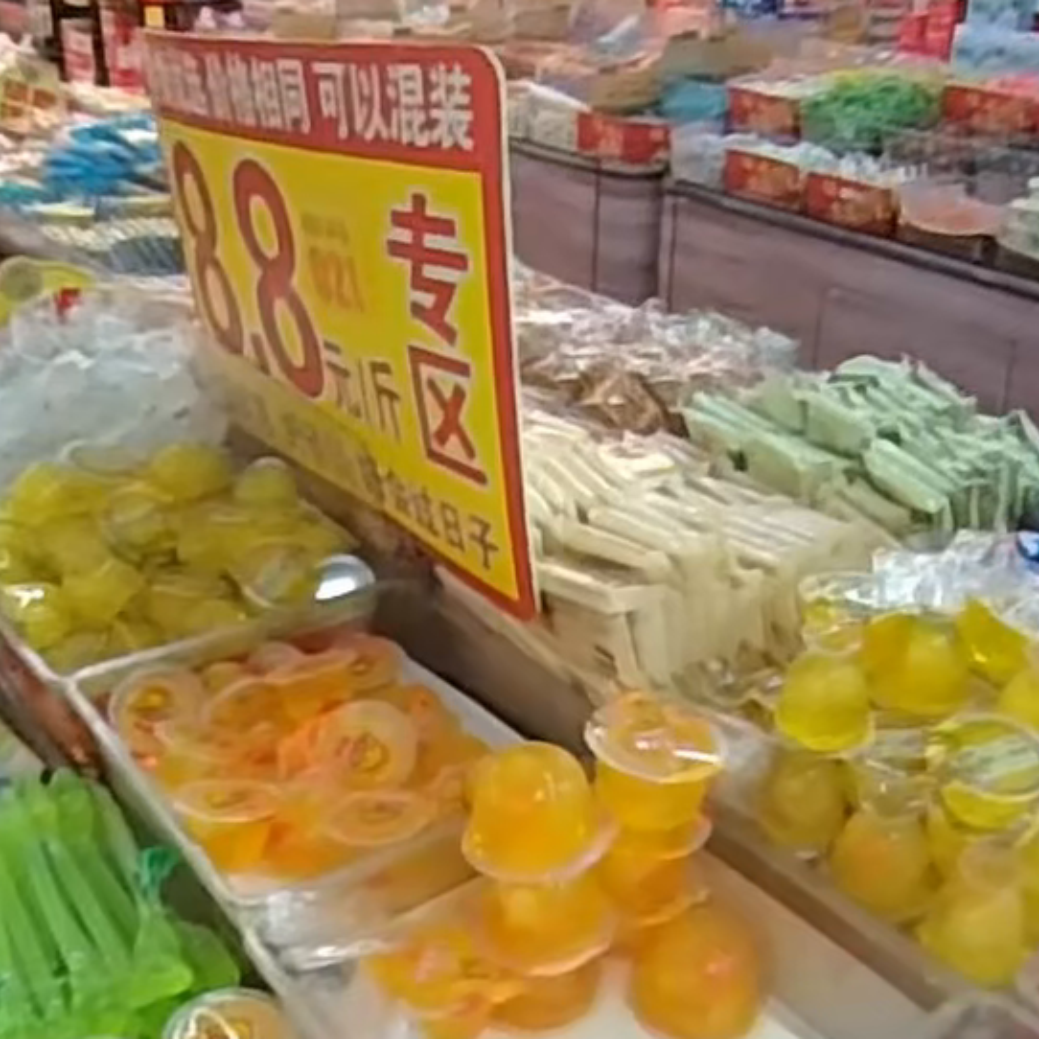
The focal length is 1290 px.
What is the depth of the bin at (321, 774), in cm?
95.3
